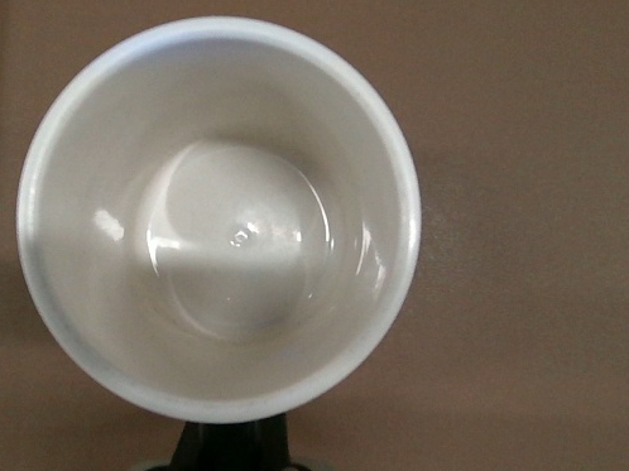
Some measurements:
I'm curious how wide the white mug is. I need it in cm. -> Just about 10.2 centimetres.
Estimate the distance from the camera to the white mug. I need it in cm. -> Depth: 19.0 centimetres.
